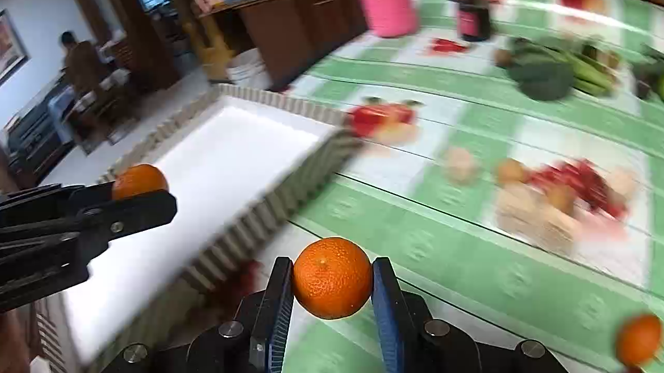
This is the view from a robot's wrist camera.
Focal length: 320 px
Question: Tell me how far it is between the white bucket seen at (246,69) and the round orange seen at (333,273). Reply in plain English.
Answer: I'd say 195.2 cm.

Question: How far should the jaws open to grab the round orange seen at (333,273)? Reply in plain English.
Answer: 2.8 cm, roughly.

